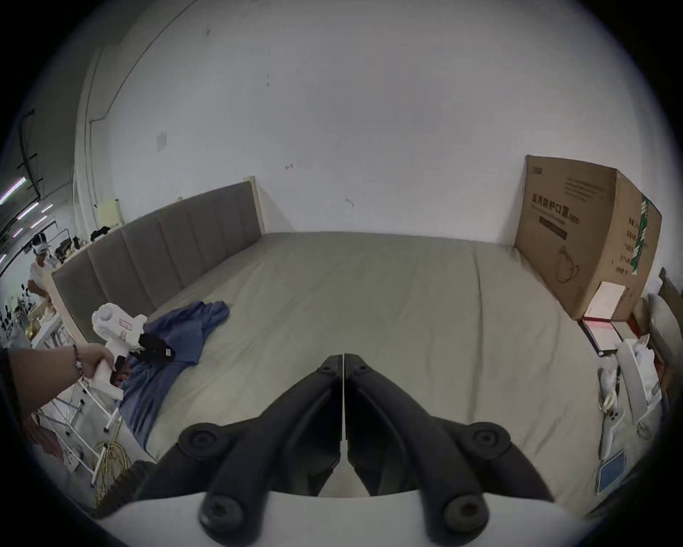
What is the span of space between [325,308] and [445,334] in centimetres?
31.6

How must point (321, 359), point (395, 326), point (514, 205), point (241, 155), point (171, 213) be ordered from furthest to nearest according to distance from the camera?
point (241, 155) → point (514, 205) → point (171, 213) → point (395, 326) → point (321, 359)

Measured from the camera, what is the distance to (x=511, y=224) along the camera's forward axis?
0.79 m

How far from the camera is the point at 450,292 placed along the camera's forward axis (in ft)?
1.79

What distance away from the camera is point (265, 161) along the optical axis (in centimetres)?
101.7

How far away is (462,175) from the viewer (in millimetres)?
774

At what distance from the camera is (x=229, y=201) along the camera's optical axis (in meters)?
0.91

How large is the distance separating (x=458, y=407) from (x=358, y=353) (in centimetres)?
22.8

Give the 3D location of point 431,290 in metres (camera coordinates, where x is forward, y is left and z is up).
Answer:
(0.568, -0.272, -0.049)

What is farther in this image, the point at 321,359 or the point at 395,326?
the point at 395,326

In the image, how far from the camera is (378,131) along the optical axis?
2.599ft

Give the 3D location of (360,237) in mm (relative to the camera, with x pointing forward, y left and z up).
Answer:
(994, -94, 180)

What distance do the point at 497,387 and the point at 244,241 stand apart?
1229 millimetres

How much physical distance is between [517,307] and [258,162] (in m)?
1.41

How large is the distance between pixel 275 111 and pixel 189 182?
96.7 centimetres

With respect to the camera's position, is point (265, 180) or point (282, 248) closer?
point (282, 248)

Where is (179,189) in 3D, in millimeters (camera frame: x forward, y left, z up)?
(1298, 1422, 738)

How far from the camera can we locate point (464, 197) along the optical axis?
2.698 feet

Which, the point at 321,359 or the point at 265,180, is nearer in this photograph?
the point at 321,359

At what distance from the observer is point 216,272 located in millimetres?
805

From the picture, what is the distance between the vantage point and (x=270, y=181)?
42.28 inches

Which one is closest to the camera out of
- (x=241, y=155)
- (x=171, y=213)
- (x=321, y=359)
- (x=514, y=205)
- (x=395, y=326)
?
(x=321, y=359)

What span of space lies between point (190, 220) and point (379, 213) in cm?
90.7
